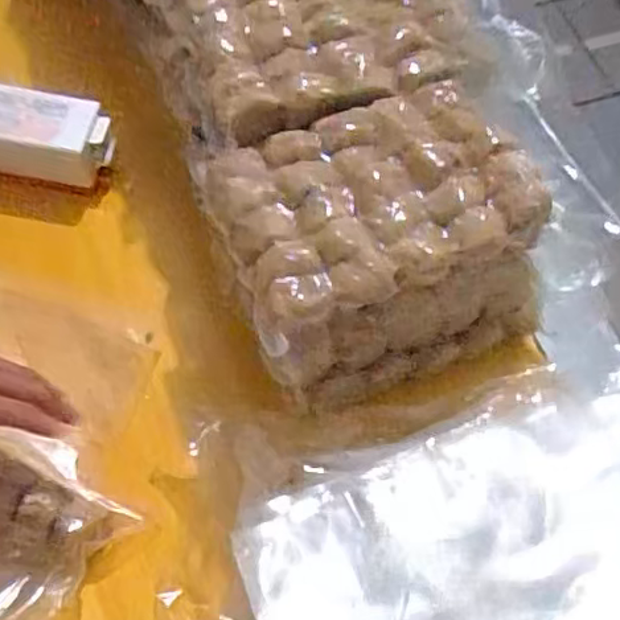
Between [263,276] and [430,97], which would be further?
[430,97]

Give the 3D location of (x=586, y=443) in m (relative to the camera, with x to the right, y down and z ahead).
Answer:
(0.174, 0.085, 0.461)

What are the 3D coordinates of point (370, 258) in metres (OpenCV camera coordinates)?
(0.035, -0.027, 0.431)

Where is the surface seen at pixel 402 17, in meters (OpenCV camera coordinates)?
(0.063, -0.193, 0.540)

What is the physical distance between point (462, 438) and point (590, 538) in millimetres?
97

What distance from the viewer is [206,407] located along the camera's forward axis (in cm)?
53.8

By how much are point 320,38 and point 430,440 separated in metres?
0.269

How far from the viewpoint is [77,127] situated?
0.594 metres

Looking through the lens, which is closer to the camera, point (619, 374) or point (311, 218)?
point (311, 218)

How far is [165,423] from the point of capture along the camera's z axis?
1.748ft

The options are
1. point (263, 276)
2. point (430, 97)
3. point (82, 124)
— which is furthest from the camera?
point (82, 124)

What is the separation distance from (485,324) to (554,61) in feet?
5.011

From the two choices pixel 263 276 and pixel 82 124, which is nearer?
pixel 263 276

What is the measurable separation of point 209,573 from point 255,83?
0.311 metres

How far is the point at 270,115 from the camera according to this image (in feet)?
1.607

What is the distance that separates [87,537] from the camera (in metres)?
0.453

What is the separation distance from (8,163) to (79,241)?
0.076 m

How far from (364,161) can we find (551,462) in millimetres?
218

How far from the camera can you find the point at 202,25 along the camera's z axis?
52.2cm

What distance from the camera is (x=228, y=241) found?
1.462ft

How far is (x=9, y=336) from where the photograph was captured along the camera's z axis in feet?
1.836

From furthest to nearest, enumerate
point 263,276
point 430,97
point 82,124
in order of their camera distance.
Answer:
point 82,124 → point 430,97 → point 263,276

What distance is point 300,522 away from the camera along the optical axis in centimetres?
43.1
